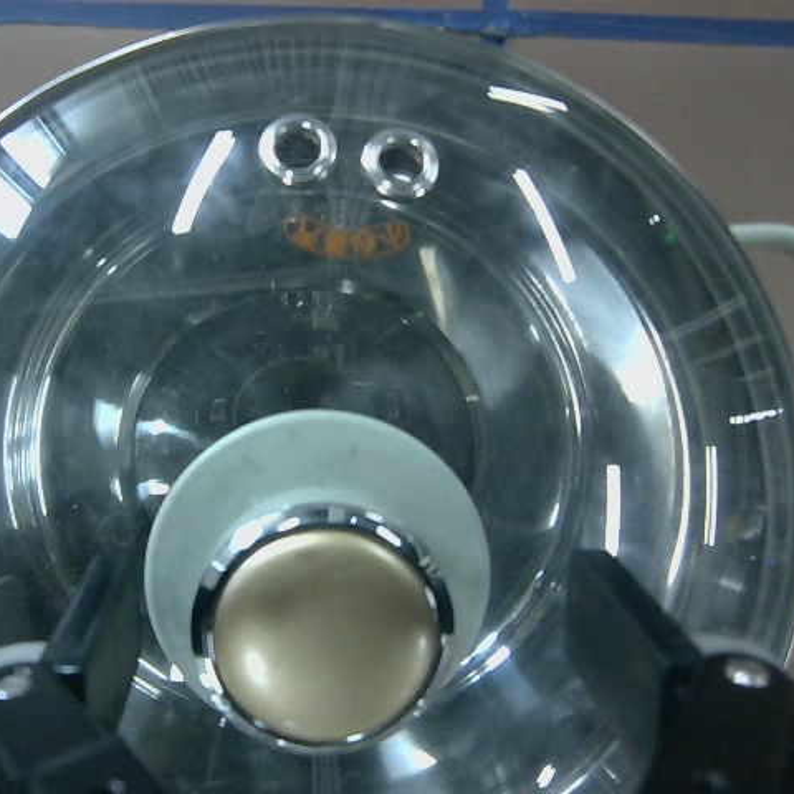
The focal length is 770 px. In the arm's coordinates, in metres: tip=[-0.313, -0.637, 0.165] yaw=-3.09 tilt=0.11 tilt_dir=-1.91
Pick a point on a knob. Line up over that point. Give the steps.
Knob: at (325, 636)
Spot straight below the gripper: (350, 582)
Gap right in the picture ≈ -0.007 m
Gap up in the picture ≈ 0.002 m
Picture right, in the arm's axes = (cos(yaw), sin(yaw)) = (cos(-3.09), sin(-3.09)) = (-0.999, -0.052)
Picture up, in the arm's axes = (-sin(yaw), cos(yaw)) = (0.052, -0.999)
Move = gap right × picture right + gap up × picture up = -0.007 × (-0.999, -0.052) + 0.002 × (0.052, -0.999) = (0.007, -0.002) m
Target = tip + move = (-0.313, -0.637) + (0.007, -0.002) = (-0.306, -0.639) m
Distance to move = √(0.007² + (-0.002)²) = 0.007 m
Already lined up (within 0.02 m)? 0.007 < 0.02, so yes
